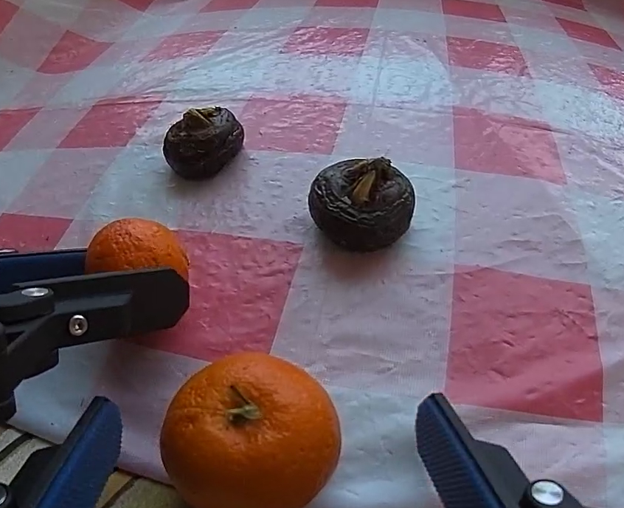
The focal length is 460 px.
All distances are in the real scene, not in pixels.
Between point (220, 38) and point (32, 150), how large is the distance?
0.168 meters

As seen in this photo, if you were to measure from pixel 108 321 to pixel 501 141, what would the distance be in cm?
19.5

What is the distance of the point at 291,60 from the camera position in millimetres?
282

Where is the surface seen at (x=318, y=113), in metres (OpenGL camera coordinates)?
(0.004, 0.075, -0.234)

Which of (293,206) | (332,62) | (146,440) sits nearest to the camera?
(146,440)

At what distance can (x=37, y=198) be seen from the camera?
210mm

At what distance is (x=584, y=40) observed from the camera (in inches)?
12.31

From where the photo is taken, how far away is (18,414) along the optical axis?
129 mm

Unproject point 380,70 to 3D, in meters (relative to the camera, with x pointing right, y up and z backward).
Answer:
(0.044, 0.114, -0.264)

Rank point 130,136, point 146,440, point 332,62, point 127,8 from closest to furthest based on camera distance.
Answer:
point 146,440 → point 130,136 → point 332,62 → point 127,8

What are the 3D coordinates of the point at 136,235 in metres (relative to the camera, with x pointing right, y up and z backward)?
(-0.055, 0.006, -0.135)

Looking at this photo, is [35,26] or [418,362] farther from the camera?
[35,26]

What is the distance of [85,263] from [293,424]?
90 millimetres

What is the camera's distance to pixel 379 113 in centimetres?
23.0

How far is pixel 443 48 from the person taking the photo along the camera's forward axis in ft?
0.936

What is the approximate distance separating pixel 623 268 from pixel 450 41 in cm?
21.2

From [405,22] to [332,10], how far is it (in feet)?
0.219

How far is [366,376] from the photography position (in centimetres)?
13.6

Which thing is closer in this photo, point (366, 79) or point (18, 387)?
point (18, 387)

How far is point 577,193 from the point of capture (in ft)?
0.602

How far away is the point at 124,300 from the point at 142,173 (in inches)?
4.68

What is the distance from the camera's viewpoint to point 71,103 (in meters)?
0.282

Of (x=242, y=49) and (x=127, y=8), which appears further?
(x=127, y=8)
